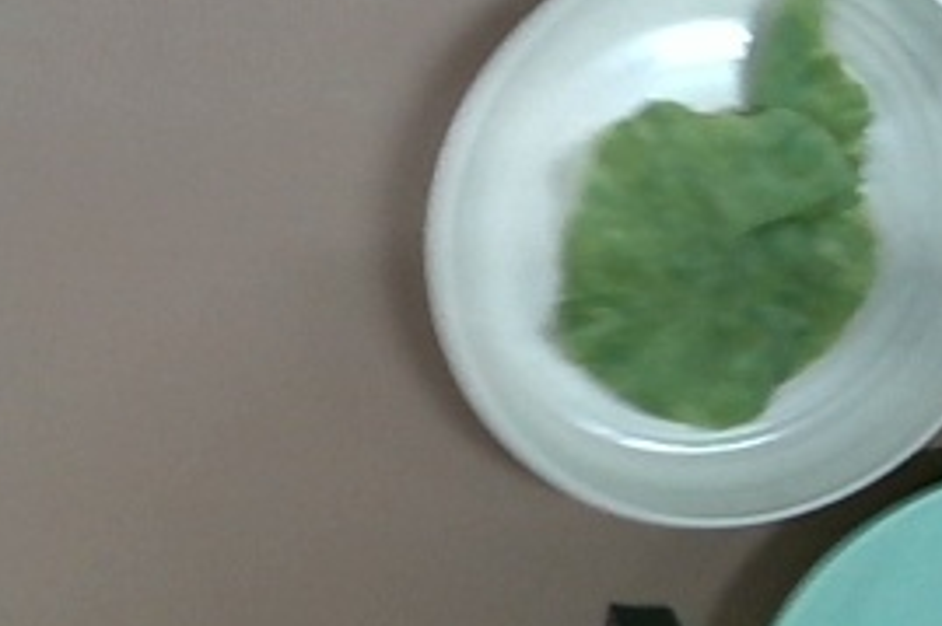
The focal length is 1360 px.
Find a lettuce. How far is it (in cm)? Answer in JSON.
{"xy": [719, 239], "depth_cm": 43.5}
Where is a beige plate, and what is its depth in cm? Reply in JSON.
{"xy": [509, 250], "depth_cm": 43.3}
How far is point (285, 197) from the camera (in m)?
0.443
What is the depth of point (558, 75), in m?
0.423
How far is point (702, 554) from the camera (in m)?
0.475
